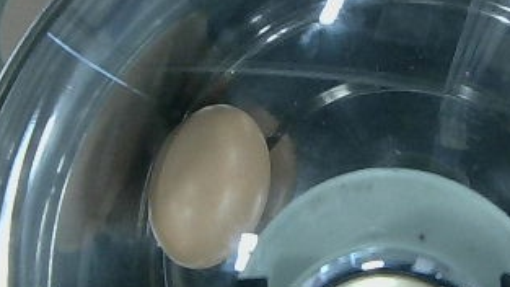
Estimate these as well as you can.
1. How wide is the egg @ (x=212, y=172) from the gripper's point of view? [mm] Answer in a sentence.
The egg @ (x=212, y=172) is approximately 41 mm in width.
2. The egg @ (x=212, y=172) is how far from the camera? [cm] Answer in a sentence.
The estimated depth of the egg @ (x=212, y=172) from the camera is 26.6 cm.
